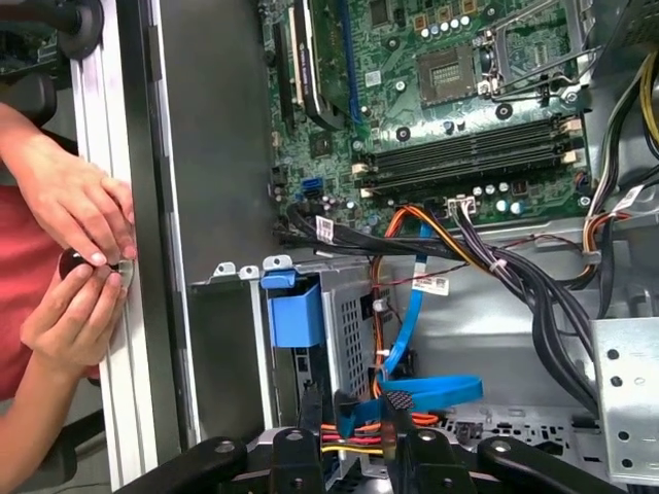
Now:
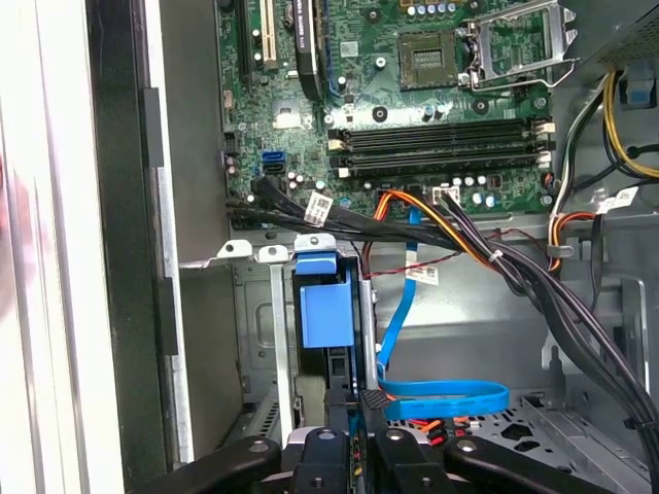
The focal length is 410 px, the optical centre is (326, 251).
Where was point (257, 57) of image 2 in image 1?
[294, 100]
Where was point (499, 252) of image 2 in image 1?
[502, 261]
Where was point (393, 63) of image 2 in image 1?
[414, 84]
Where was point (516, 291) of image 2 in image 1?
[521, 300]
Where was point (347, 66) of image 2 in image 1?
[372, 94]
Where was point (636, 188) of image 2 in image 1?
[641, 187]
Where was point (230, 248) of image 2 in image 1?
[221, 268]
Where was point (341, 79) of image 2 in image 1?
[363, 108]
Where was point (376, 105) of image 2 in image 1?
[399, 126]
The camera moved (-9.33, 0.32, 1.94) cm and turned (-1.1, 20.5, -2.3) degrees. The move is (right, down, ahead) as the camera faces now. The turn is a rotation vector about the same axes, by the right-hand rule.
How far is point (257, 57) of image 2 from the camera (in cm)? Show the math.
Same point in image 1: (294, 100)
Lens distortion: small
With the camera's turn undone = (294, 100) rotated by (1.1, -20.5, 2.3) degrees = (142, 71)
Shift in x = 142 - 257 = -115 px
Pixels from centre = 142 - 326 = -184 px
Depth = (focal length * move right - pixels from centre * move ahead) / shift = (410 * (-9.33) - (-184) * 1.94) / (-115) = (-3825.3 - (-356.96)) / (-115) = -3468.34 / (-115) = 30.2 cm
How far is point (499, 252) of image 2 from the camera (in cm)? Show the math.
Same point in image 1: (502, 261)
Lens distortion: small
With the camera's turn undone = (502, 261) rotated by (1.1, -20.5, 2.3) degrees = (345, 256)
Shift in x = 345 - 499 = -154 px
Pixels from centre = 345 - 326 = 19 px
Depth = (focal length * move right - pixels from centre * move ahead) / shift = (410 * (-9.33) - 19 * 1.94) / (-154) = (-3825.3 - 36.86) / (-154) = -3862.16 / (-154) = 25.1 cm
